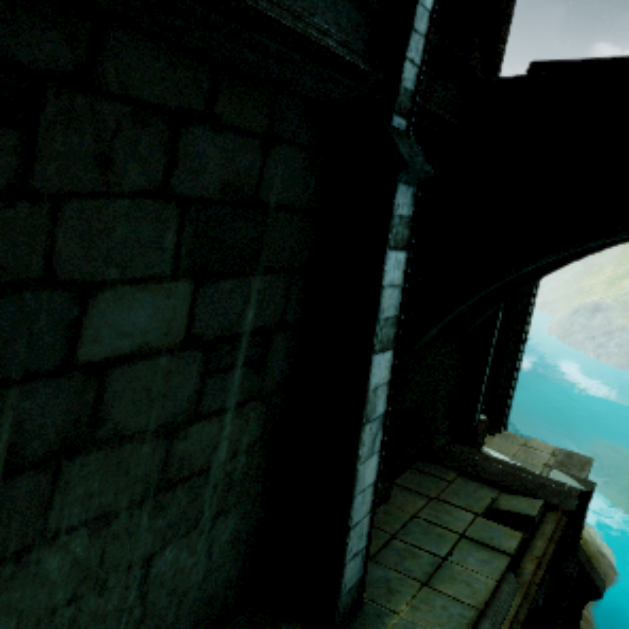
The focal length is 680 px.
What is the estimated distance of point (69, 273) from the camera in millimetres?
4581

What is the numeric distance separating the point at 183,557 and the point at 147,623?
0.56 m

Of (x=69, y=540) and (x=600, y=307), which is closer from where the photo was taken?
(x=69, y=540)

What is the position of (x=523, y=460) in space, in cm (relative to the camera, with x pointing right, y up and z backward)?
(525, -360, -1693)

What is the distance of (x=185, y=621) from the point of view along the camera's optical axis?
23.2 feet

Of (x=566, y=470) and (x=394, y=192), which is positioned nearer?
(x=394, y=192)

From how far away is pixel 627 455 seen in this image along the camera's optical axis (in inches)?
1904

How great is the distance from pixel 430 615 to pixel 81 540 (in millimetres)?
4736

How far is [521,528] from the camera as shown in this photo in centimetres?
1124

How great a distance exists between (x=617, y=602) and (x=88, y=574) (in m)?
20.8

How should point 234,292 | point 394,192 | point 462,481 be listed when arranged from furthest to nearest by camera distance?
point 462,481 > point 394,192 > point 234,292

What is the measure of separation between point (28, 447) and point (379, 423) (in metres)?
4.05

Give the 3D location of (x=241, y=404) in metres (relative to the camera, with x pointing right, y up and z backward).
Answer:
(-0.66, -0.83, -6.79)

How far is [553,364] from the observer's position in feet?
198

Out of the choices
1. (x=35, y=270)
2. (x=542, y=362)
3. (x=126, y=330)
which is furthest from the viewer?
(x=542, y=362)

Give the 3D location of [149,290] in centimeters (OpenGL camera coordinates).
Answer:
(-118, 21, -525)

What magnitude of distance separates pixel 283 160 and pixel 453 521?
698cm

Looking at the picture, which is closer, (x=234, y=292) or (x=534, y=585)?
(x=234, y=292)

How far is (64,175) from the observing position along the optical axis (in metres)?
4.31

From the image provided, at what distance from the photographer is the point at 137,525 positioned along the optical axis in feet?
19.6

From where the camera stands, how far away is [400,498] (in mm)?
11362

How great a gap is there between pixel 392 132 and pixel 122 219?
327cm

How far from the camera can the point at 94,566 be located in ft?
18.6
